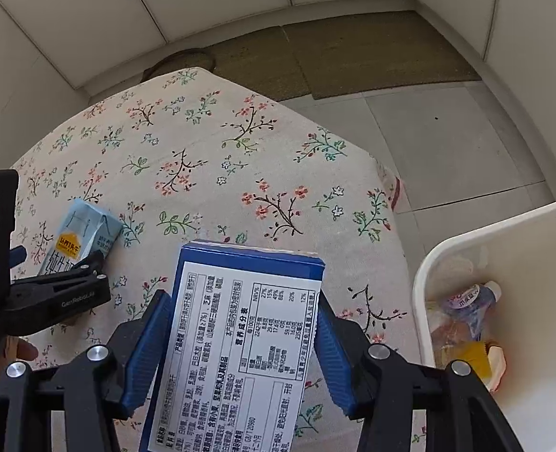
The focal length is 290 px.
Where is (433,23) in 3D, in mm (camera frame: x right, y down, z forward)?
(512, -616, 657)

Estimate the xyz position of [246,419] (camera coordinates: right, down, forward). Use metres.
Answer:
(-0.008, 0.066, 0.084)

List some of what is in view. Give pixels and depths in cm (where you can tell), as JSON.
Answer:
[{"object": "small bottle", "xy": [468, 299]}, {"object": "blue box", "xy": [233, 361], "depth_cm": 9.2}]

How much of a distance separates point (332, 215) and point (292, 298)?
0.13 m

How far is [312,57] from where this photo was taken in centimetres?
68.2

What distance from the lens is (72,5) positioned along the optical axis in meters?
0.50

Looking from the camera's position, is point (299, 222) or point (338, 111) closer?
point (299, 222)

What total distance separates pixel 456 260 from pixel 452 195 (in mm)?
339

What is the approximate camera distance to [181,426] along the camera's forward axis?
0.08 m

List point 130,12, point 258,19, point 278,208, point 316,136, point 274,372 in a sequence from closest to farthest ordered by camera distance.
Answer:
point 274,372 → point 278,208 → point 316,136 → point 130,12 → point 258,19

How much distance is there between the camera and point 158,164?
0.28m

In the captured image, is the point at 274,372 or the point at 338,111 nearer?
the point at 274,372

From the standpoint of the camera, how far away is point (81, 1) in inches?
19.62

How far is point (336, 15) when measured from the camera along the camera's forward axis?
740mm

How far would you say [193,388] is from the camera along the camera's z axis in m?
0.09

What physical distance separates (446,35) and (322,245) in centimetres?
85.2

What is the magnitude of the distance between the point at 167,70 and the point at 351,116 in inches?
23.54

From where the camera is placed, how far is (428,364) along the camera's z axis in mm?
160
